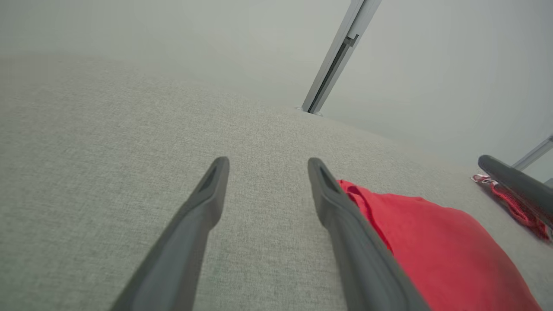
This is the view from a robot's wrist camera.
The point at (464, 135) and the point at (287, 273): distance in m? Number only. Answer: 1.005
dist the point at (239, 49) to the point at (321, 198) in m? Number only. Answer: 0.612
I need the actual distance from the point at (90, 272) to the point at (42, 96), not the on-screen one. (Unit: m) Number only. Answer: 0.223
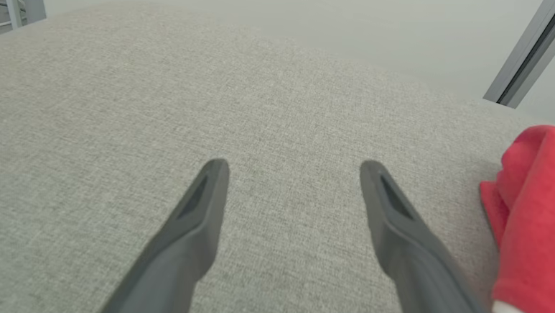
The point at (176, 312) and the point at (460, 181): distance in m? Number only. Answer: 0.212
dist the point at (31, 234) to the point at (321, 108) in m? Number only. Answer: 0.194
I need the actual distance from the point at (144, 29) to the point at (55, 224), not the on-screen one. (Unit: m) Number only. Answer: 0.238
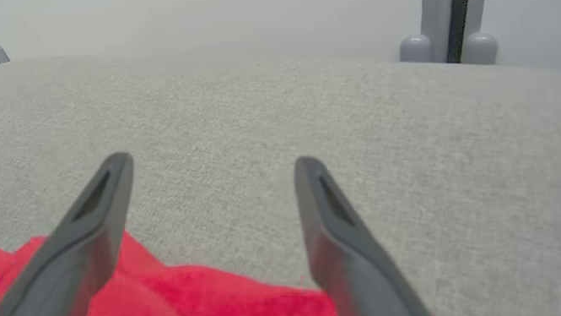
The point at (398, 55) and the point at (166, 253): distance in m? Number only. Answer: 0.505
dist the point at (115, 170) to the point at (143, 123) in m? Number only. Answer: 0.223
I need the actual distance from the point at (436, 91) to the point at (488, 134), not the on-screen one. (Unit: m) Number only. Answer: 0.058
